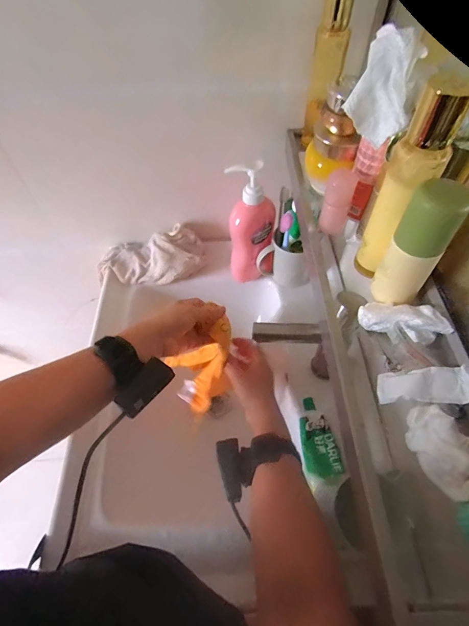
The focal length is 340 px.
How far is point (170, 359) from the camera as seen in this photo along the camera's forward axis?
1.969ft

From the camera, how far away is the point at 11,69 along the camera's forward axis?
0.672 metres

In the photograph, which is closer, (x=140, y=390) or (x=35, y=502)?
(x=140, y=390)

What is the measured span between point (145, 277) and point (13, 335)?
2.063ft

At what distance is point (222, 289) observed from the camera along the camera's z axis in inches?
27.80

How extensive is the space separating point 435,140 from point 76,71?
775 millimetres

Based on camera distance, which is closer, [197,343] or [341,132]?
[341,132]

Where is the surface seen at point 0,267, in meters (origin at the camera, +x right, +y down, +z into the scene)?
(-0.629, -0.123, 0.924)

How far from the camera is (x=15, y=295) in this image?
0.995 meters

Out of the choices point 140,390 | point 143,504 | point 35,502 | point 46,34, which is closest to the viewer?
point 140,390

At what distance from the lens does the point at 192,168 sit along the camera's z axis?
3.128 ft

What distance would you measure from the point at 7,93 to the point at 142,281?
0.474 metres

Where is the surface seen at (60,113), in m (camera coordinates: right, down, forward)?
(-0.393, -0.448, 0.775)

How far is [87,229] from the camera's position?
100.4 cm

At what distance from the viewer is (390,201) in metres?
0.306

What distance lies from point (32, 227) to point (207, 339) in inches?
27.48

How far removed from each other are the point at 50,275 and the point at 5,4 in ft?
2.008

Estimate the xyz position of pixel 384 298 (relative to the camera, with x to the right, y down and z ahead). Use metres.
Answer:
(0.150, -0.015, 0.344)

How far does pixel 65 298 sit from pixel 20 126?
482mm

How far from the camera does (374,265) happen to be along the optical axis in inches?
13.99

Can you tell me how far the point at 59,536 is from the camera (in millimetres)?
463

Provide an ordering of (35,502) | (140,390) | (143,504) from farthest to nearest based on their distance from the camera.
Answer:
(143,504), (35,502), (140,390)

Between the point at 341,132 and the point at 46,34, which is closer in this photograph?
the point at 341,132
